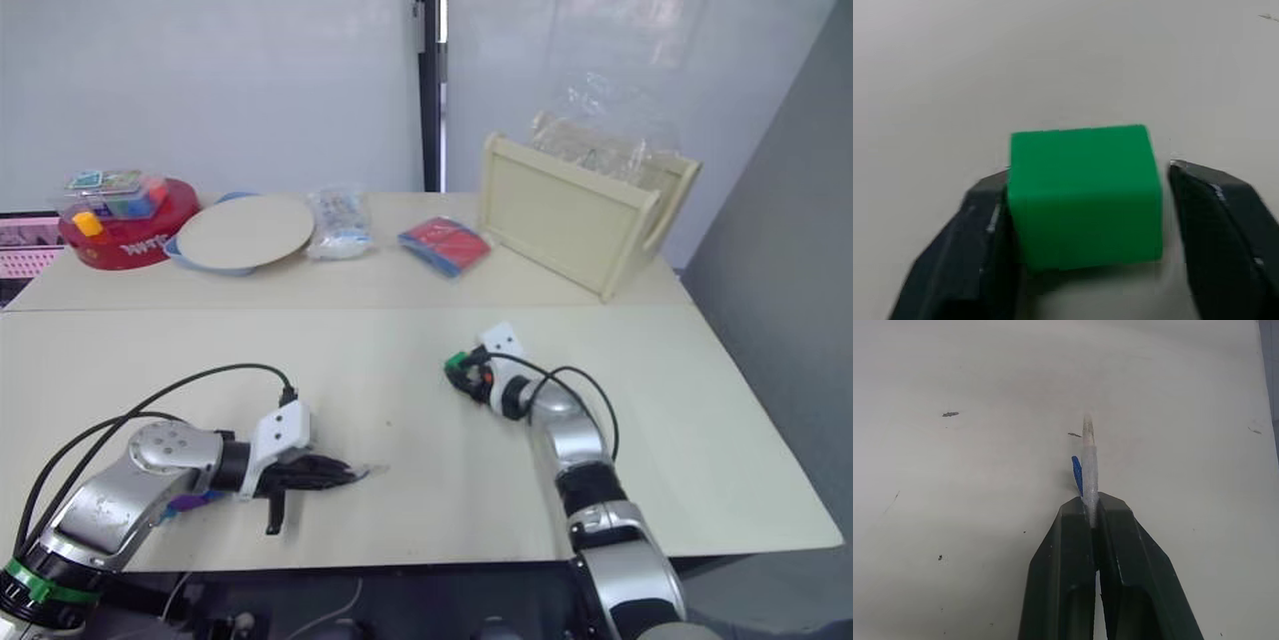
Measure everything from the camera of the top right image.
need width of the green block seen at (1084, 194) around 1.2 inches
